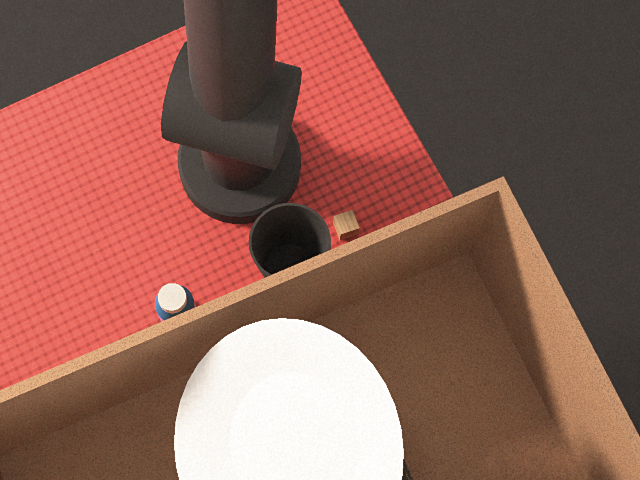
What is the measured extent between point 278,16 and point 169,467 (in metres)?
0.562

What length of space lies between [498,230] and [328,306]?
0.708 ft

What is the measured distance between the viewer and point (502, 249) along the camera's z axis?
1.247 meters

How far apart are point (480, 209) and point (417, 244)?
0.075 metres

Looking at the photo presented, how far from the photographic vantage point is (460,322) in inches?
53.58

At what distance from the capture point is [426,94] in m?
2.408

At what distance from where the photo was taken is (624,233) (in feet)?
7.642

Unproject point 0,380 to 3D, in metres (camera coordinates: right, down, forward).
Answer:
(-0.357, 0.157, 1.334)

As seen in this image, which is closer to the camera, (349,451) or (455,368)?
(349,451)

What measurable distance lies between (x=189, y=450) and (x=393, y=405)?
8.78 inches

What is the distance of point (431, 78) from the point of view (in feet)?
7.934

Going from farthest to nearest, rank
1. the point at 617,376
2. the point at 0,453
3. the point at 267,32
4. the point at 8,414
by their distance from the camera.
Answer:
1. the point at 617,376
2. the point at 0,453
3. the point at 8,414
4. the point at 267,32

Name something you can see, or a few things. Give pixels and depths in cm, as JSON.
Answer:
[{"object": "cup", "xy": [287, 237], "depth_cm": 136.5}]

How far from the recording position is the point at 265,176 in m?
1.365

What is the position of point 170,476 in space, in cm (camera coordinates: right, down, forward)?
(-16.3, 25.8, 130.4)

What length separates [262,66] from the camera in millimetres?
1120

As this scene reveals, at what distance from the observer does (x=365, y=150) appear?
56.05 inches

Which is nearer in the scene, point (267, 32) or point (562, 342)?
point (267, 32)
